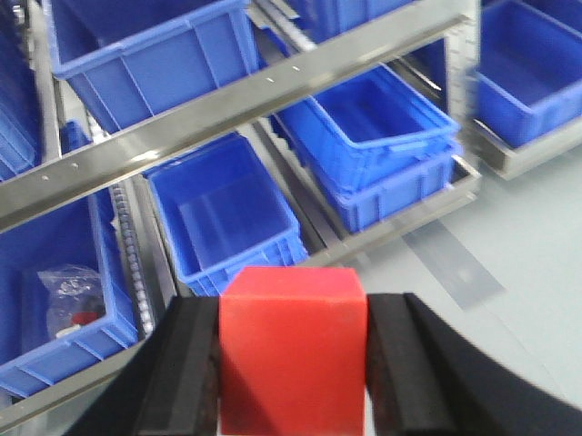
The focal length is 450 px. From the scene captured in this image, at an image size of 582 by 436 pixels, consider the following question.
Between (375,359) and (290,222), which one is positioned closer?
(375,359)

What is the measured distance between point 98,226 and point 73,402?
53.6cm

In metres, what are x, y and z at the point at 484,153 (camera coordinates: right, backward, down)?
(0.577, -1.350, -0.146)

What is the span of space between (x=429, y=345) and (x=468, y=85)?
1320 mm

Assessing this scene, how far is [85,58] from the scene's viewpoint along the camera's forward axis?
2.451 ft

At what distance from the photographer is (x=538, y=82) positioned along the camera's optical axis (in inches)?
56.34

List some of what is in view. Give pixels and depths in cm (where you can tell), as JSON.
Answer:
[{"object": "red cube", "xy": [292, 318], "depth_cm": 10.2}, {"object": "clear plastic bag", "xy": [66, 289]}, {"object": "open crate", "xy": [223, 213], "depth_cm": 137.7}, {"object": "stacked crates", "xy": [381, 146], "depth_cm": 105.1}]

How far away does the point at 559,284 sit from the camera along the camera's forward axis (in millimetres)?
1167

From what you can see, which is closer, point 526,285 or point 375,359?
point 375,359

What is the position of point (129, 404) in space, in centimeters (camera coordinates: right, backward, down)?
(-2.7, -7.6, 3.4)

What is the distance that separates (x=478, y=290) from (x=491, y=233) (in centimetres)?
21.1

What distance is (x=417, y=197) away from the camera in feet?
4.05

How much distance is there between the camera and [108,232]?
1295 mm

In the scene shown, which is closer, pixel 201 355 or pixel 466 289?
pixel 201 355

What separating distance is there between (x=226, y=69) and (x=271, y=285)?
0.82 meters

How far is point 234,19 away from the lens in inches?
31.83

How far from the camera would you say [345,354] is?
105mm

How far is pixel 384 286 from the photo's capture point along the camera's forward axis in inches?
51.73
